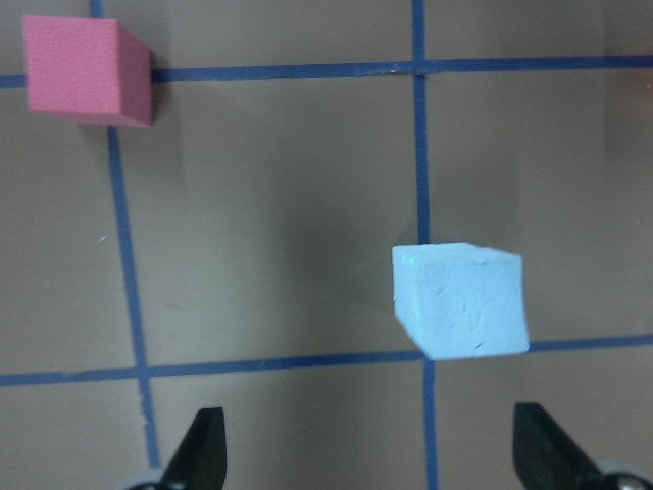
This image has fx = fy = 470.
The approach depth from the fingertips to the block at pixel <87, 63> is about 18.0 cm.
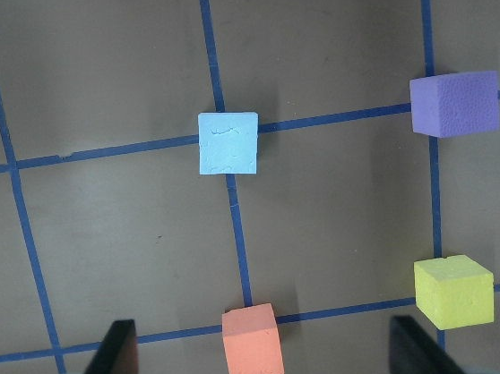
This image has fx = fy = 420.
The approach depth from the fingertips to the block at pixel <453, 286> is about 28.2 cm.
